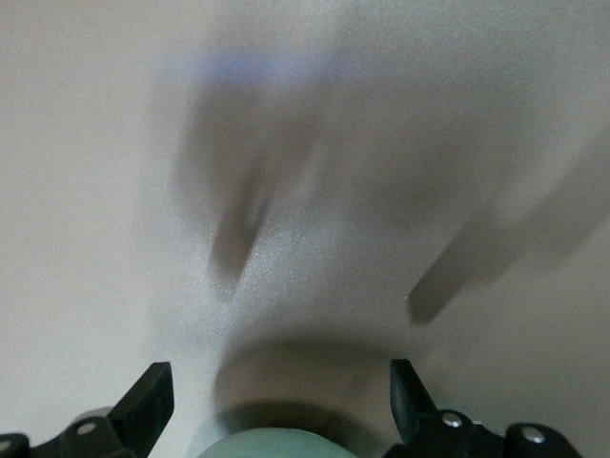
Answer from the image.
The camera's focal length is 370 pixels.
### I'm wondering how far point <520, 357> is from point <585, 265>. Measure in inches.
About 2.0 inches.

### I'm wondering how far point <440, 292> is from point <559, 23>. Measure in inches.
About 3.9 inches.

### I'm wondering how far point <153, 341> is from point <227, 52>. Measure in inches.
About 5.8 inches.

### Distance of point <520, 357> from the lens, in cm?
About 16.6 centimetres.

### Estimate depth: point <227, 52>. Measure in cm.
About 12.1 centimetres.

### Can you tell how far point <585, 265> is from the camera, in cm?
About 14.0 centimetres.

